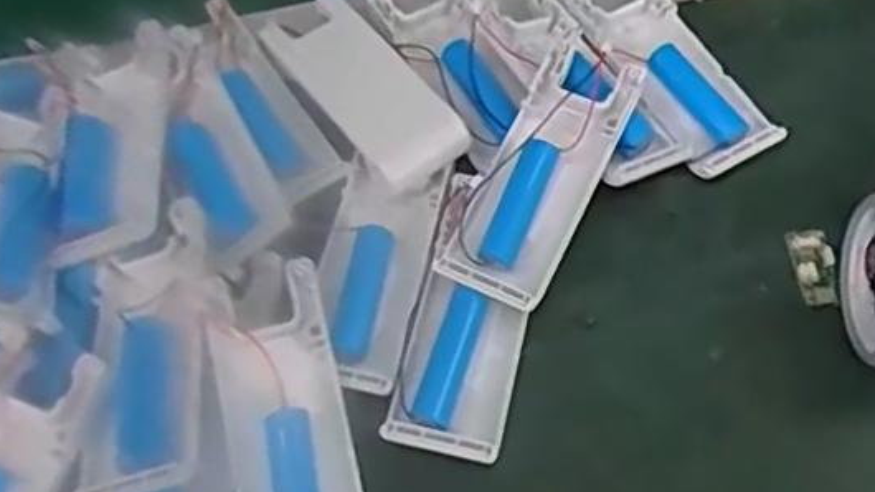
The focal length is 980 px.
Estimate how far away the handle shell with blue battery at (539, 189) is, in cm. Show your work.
Opposite edges: (582, 43), (464, 286)
Actual size ~ 9.9 cm
Size in pixels = sqrt((582 - 464)**2 + (286 - 43)**2) = 270 px
Depth = focal length * actual size / size in pixels = 980 * 9.9 / 270 = 35.9 cm
